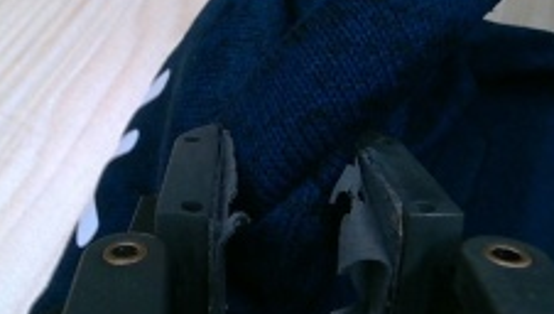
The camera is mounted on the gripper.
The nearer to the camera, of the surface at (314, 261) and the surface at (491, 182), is the surface at (314, 261).
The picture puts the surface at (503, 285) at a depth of 0.067 metres.
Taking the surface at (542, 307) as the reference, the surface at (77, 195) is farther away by 0.132 metres.
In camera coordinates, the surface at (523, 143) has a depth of 0.224 metres.
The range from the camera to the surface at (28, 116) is 0.211 metres.
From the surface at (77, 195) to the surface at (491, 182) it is 0.160 metres.
